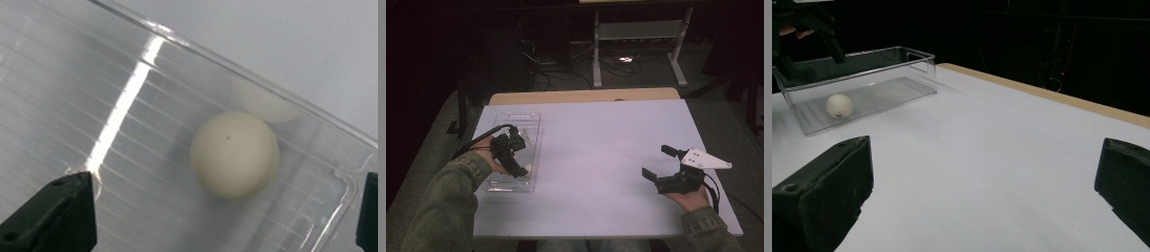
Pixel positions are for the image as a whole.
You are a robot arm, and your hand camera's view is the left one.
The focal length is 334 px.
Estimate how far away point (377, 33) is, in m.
0.163
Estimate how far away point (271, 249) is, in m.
0.177
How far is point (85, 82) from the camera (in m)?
0.183
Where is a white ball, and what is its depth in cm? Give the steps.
Pixel: (234, 154)
Edge pixels: (204, 124), (264, 184)
Size in the image = sqrt((264 - 204)^2 + (184 - 124)^2) = 85 px
True size: about 3.6 cm
Depth = focal length * true size / size in the image = 334 * 3.6 / 85 = 14.1 cm
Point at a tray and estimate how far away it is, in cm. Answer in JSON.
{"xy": [11, 100], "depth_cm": 18.9}
